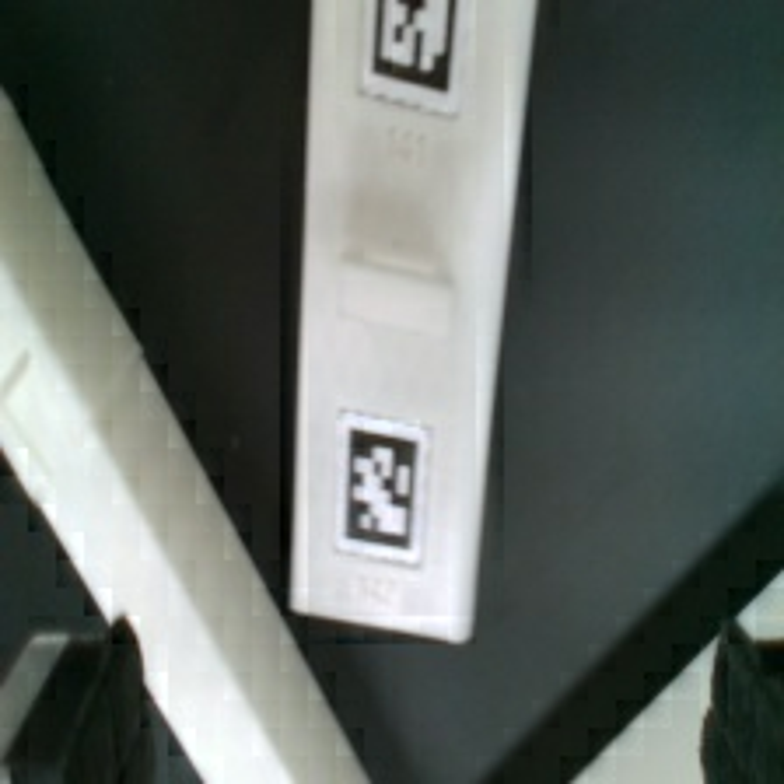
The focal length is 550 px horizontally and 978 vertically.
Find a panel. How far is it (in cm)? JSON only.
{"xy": [414, 299], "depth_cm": 13.1}
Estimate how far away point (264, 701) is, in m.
0.159
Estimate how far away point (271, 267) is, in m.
0.159
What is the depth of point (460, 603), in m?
0.165
